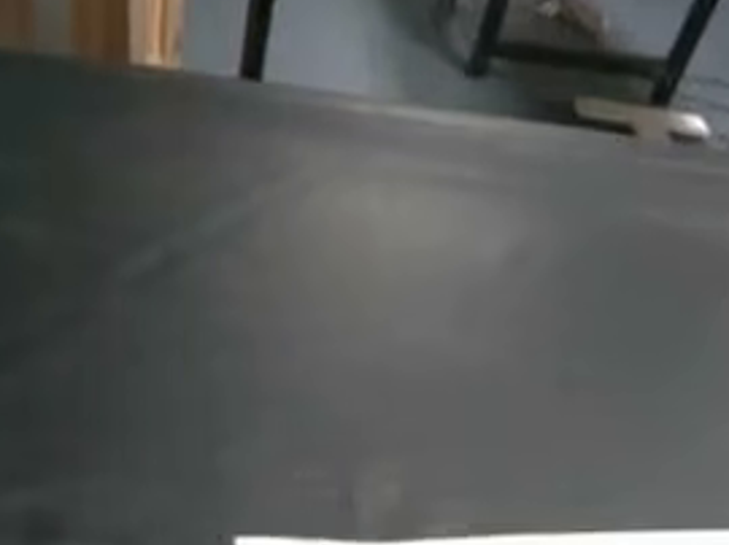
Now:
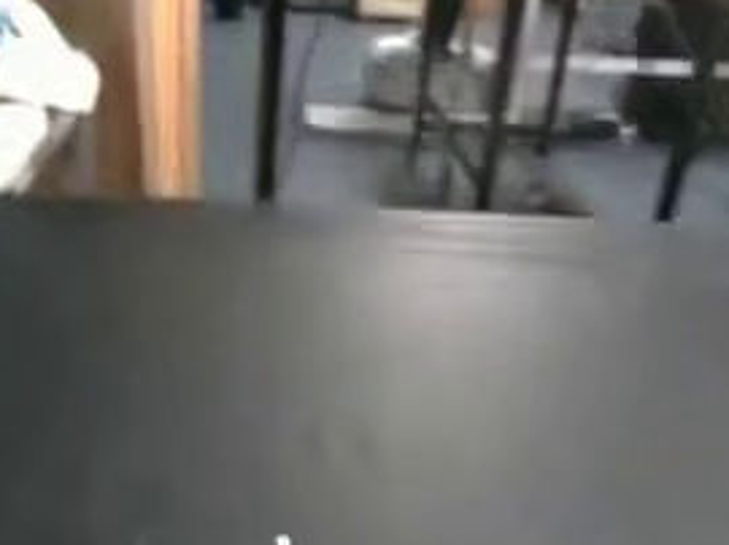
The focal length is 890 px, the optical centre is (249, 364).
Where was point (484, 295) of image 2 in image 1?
[556, 256]
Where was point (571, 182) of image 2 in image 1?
out of view
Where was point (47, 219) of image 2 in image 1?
[7, 90]
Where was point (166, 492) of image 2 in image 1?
out of view
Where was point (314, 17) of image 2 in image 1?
out of view
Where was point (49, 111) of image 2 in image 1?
out of view
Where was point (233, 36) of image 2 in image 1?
out of view
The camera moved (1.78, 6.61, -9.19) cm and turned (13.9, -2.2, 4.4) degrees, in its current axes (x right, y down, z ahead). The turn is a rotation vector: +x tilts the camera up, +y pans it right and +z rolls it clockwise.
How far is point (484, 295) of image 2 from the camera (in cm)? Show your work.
In image 1: (556, 256)
Lens distortion: small
Corrected for the turn = (556, 256) rotated by (-13.9, 2.2, -4.4) degrees = (593, 448)
Shift in y = 448 - 295 = 153 px
Pixels from centre = 448 - 364 = 84 px
Depth = (focal length * move down - pixels from centre * move ahead) / shift = (890 * 6.61 - 84 * (-9.19)) / 153 = (5882.9 - (-771.96)) / 153 = 6654.86 / 153 = 43.5 cm
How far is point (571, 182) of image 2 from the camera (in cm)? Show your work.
In image 1: out of view, so can't triangulate
Depth ≈ 312.5 cm
